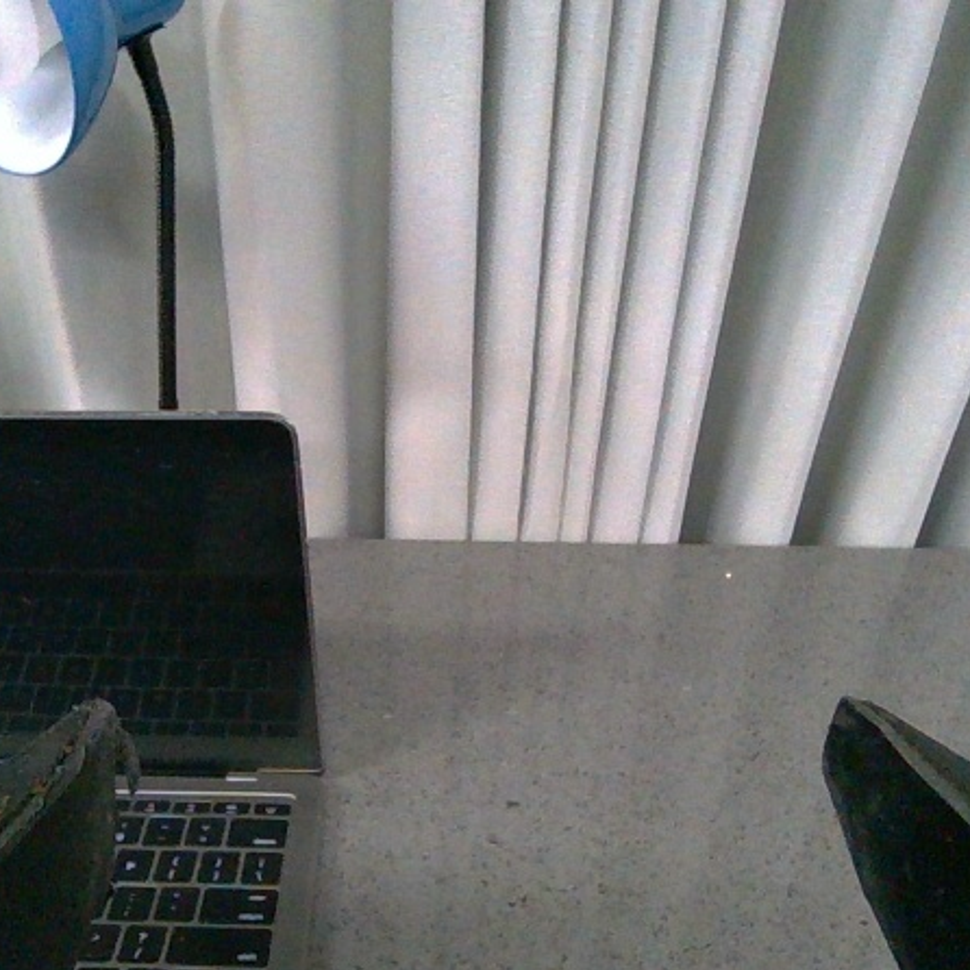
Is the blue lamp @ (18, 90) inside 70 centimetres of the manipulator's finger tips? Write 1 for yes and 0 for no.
1

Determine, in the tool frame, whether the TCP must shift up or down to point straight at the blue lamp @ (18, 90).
up

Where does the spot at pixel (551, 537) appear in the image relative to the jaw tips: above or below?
above

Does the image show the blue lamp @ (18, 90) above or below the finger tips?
above

